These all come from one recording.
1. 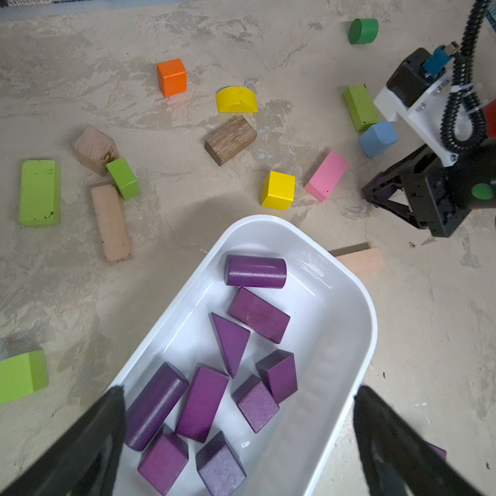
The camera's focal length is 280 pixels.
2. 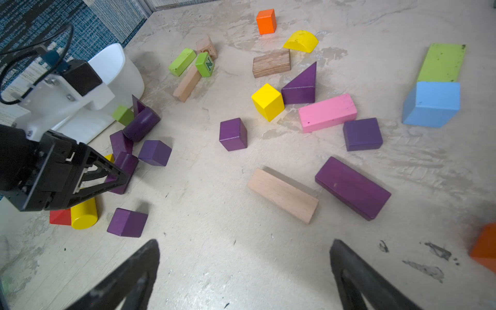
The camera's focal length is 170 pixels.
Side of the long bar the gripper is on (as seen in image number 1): right
